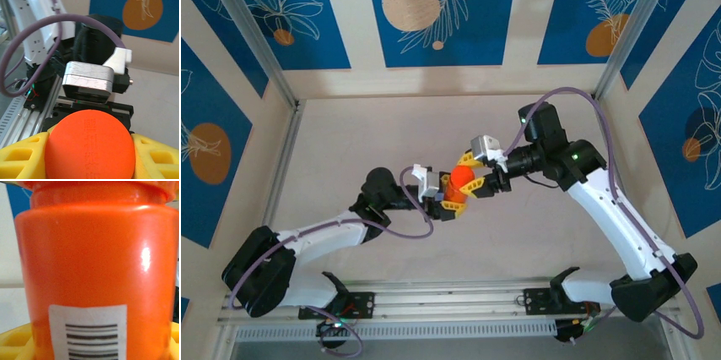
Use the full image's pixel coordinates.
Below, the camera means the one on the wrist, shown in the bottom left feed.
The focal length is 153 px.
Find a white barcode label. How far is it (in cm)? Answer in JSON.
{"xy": [88, 331], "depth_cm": 4.8}
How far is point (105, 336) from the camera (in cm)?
4.8
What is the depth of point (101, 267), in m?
0.045
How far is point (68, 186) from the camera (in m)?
0.045
